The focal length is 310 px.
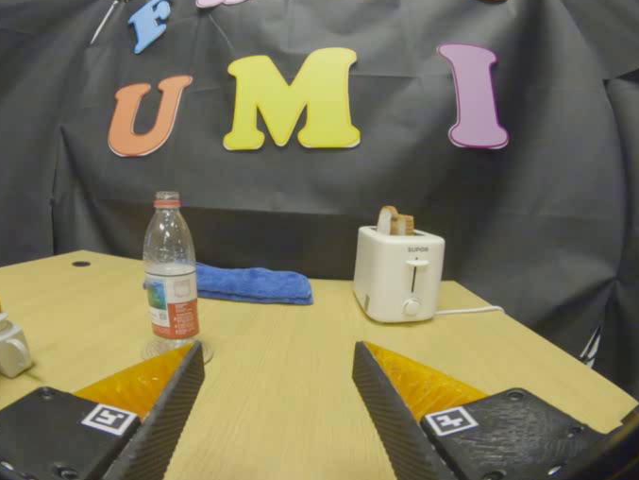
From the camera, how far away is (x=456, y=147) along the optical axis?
594mm

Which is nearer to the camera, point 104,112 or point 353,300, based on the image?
point 353,300

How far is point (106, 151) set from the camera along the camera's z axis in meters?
0.815

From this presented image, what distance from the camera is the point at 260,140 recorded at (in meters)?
0.714

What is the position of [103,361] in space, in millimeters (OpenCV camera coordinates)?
(-255, 179, 270)

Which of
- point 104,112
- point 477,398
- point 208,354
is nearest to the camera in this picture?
point 477,398

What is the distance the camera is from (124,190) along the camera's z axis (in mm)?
792

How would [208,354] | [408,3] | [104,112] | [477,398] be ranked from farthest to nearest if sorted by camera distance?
[104,112]
[408,3]
[208,354]
[477,398]

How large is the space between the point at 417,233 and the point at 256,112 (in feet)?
1.744

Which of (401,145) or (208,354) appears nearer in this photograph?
(208,354)

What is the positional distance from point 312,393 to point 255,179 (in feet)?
1.918

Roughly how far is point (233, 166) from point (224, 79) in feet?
1.045

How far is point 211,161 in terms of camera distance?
0.740m

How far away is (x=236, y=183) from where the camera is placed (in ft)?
2.394

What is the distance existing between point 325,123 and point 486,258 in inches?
20.83

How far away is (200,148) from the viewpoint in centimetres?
74.5

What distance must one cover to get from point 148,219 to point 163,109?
40.3 cm

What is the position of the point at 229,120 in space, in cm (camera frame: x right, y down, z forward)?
(-23.9, -36.7, 73.0)

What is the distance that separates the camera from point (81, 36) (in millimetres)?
773

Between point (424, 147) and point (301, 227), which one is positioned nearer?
point (424, 147)

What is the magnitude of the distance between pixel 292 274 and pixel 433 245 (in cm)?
36.7

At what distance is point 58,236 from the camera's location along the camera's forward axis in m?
0.901

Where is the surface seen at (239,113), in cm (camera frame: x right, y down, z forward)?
(-21.0, -38.2, 71.9)
